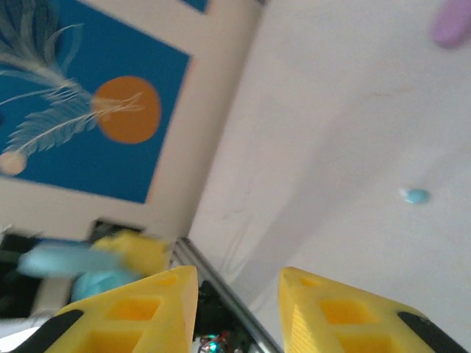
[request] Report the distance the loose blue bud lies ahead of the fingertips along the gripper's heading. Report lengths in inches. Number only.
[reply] 8.9
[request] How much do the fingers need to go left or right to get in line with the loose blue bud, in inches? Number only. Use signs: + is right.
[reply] 8.3
